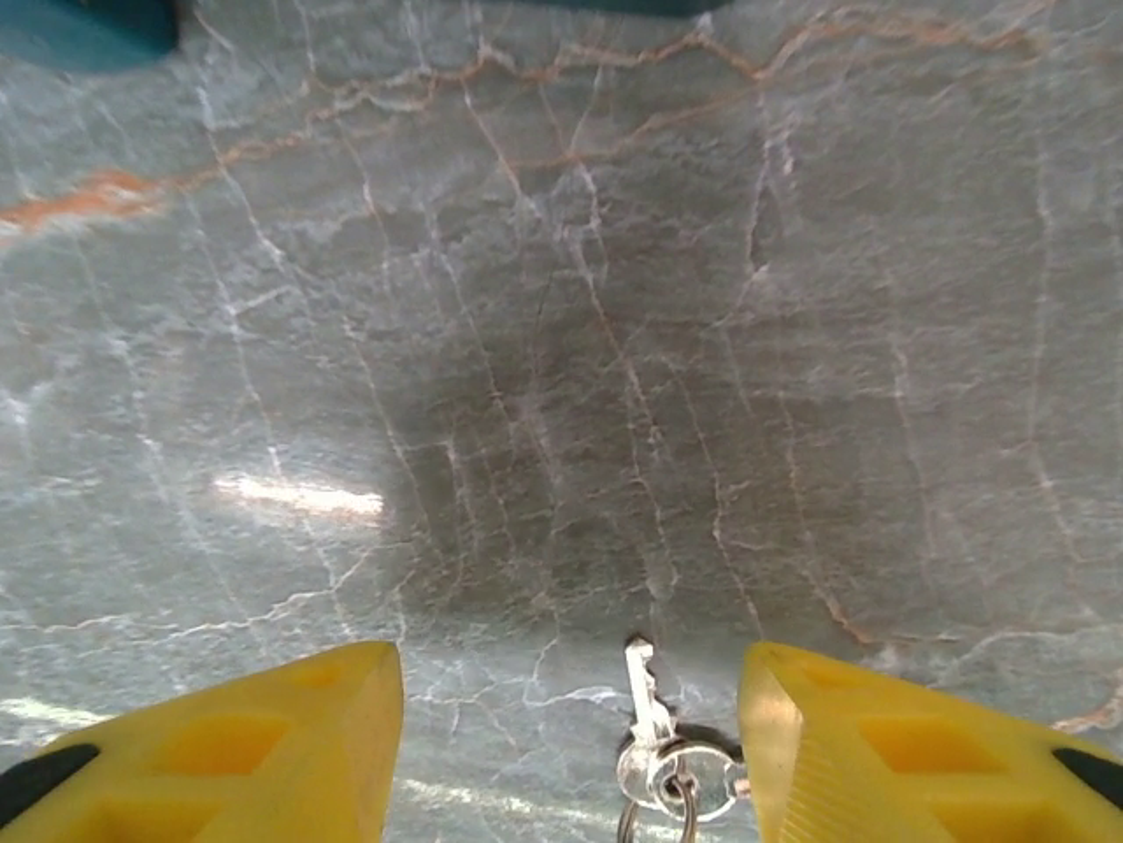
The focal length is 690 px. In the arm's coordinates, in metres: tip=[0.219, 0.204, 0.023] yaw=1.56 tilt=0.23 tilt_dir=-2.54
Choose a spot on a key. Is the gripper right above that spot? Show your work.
Key: pixel (644, 712)
Where the gripper would land: (580, 628)
Error right in the image ≈ 0.009 m
Error up in the image ≈ -0.014 m
Image right, in the arm's axes = (cos(yaw), sin(yaw)) = (cos(1.56), sin(1.56)) = (0.011, 1.000)
Image up, in the arm's axes = (-sin(yaw), cos(yaw)) = (-1.000, 0.011)
Move = error right × image right + error up × image up = 0.009 × (0.011, 1.000) + (-0.014) × (-1.000, 0.011) = (0.014, 0.009) m
Goal = tip + move = (0.219, 0.204) + (0.014, 0.009) = (0.233, 0.213) m
Distance to move = √(0.014² + 0.009²) = 0.017 m
Lined up (within 0.02 m)? 0.017 < 0.02, so yes
